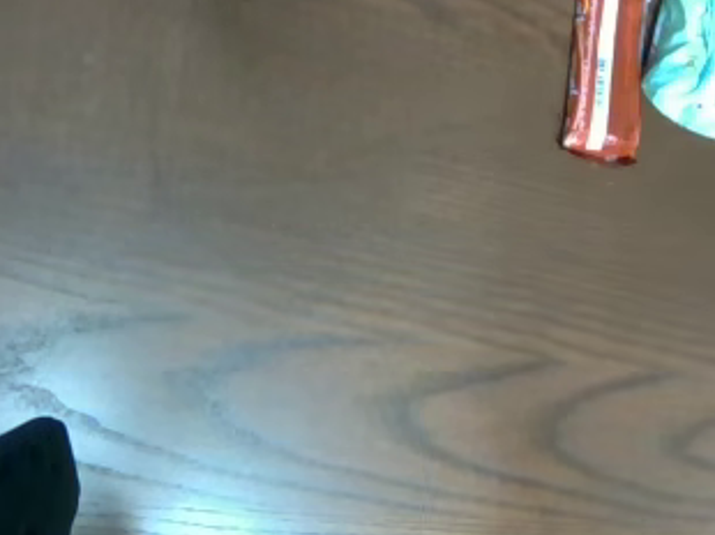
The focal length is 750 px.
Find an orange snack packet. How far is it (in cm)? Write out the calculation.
Pixel: (600, 123)
Opposite edges: (578, 13), (644, 20)
Apparent span = √((644 − 578)² + (20 − 13)²) = 66 px
True span ≈ 4.0 cm
Distance = focal length × true span / apparent span = 750 × 4.0 / 66 = 45.5 cm
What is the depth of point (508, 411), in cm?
44.3
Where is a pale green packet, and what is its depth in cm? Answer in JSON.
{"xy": [700, 38], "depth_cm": 44.7}
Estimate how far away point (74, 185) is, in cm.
36.7
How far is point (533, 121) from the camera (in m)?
0.45
